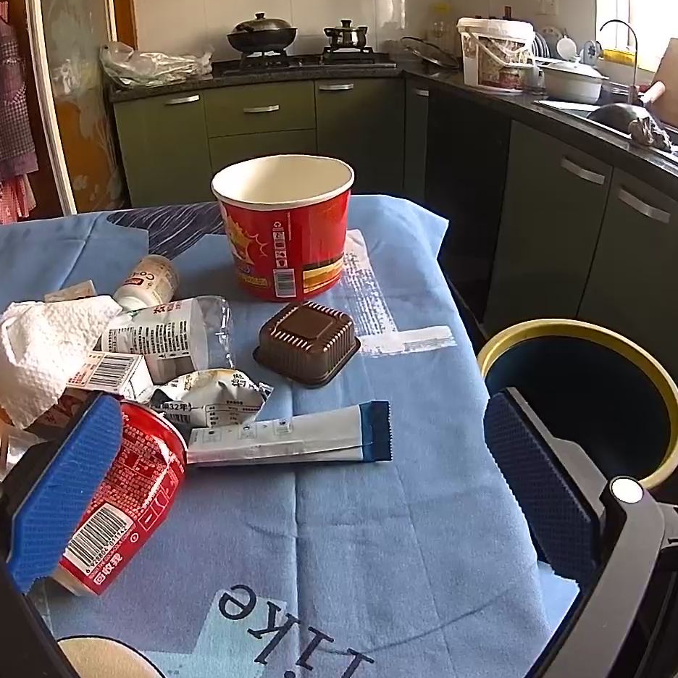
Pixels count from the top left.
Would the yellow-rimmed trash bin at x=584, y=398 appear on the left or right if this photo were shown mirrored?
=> left
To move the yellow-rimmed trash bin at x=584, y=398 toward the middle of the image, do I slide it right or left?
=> left
